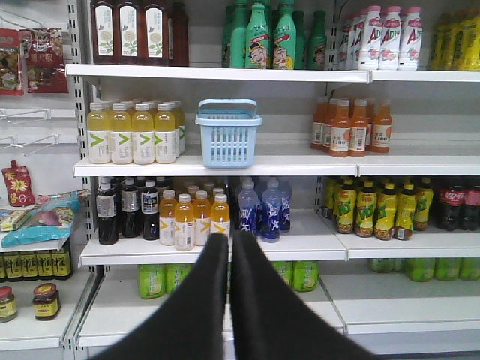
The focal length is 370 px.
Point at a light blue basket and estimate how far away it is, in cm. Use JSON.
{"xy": [229, 134], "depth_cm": 108.1}
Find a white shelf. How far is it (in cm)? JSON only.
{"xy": [292, 160], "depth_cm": 123.8}
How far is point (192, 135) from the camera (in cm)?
146.3
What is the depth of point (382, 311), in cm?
133.6
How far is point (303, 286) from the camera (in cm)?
144.4
